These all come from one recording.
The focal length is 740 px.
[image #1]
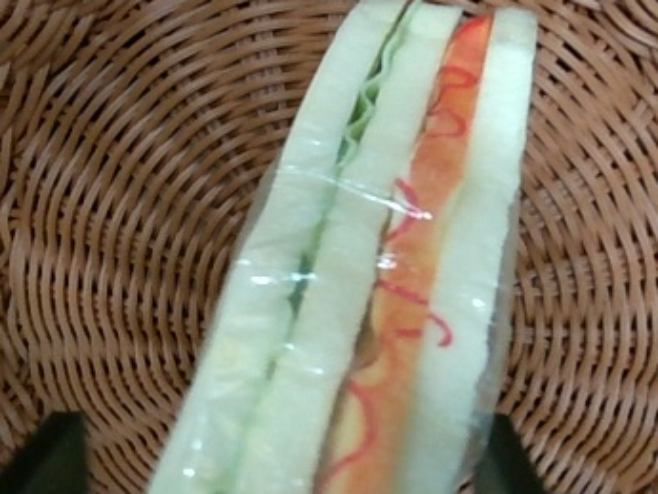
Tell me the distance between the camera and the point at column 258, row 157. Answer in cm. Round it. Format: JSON {"answer_cm": 21}
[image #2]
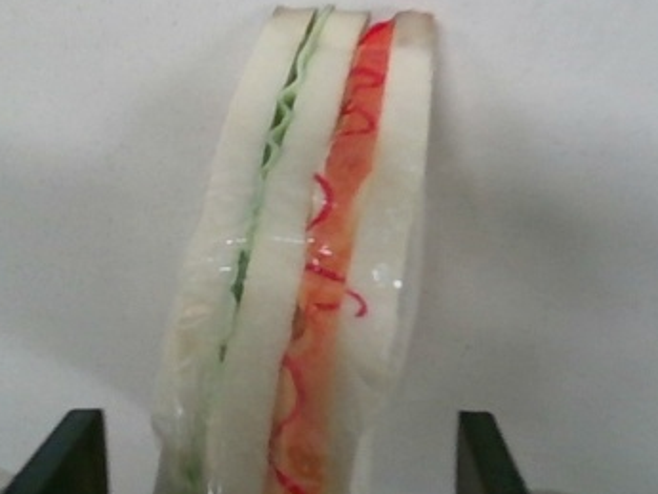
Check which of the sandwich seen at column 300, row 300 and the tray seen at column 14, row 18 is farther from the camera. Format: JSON {"answer": "tray"}
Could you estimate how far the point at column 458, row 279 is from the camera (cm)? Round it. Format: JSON {"answer_cm": 23}
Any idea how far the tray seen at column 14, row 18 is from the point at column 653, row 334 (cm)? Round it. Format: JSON {"answer_cm": 22}
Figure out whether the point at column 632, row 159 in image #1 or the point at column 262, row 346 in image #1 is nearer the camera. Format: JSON {"answer": "point at column 262, row 346 in image #1"}
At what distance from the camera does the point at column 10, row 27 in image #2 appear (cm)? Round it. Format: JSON {"answer_cm": 22}
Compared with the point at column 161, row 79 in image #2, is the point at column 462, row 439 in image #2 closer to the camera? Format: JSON {"answer": true}
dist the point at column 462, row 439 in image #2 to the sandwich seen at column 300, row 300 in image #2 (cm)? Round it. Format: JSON {"answer_cm": 4}
